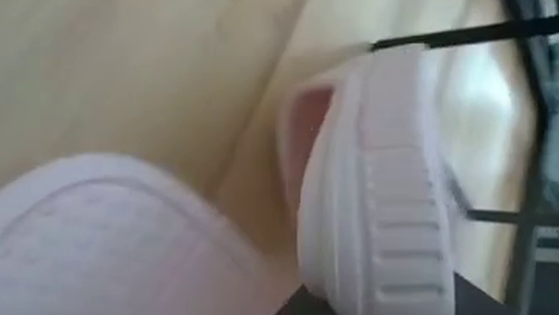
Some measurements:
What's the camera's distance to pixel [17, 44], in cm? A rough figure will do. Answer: roughly 15 cm
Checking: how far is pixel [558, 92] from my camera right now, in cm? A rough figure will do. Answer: roughly 59 cm
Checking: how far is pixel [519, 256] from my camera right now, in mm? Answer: roughly 496 mm
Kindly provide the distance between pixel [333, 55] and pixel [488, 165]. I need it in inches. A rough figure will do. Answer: roughly 10 in
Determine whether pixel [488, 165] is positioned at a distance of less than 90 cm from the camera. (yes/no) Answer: yes
